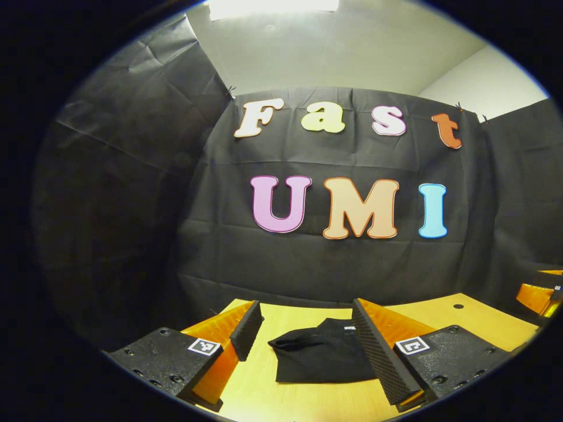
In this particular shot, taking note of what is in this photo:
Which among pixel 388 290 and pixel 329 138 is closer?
pixel 388 290

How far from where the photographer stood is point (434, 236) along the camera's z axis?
62.6cm

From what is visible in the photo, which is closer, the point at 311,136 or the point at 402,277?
the point at 402,277

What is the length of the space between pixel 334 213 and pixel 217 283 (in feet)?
2.29

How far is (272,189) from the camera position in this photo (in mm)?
867

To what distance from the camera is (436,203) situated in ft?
2.08

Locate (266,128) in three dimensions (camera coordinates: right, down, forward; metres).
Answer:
(-0.097, -0.521, 0.951)

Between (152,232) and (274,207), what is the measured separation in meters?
0.59

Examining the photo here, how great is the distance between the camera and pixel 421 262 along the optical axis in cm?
63.6

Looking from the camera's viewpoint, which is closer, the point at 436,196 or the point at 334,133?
the point at 436,196

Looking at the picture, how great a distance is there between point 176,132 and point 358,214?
3.016 ft

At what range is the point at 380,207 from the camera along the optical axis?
711mm

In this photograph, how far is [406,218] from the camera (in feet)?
2.23

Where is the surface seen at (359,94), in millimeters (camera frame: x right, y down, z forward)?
(418, -771, 805)

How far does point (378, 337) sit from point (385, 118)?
102.5cm

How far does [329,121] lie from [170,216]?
0.97 metres

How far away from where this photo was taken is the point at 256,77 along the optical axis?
4.096 ft

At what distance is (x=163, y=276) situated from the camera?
756 millimetres

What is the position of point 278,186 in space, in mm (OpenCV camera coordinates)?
(-17, -129, 864)

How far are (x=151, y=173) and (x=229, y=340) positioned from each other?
77.5 cm

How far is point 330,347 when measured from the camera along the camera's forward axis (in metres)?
0.35
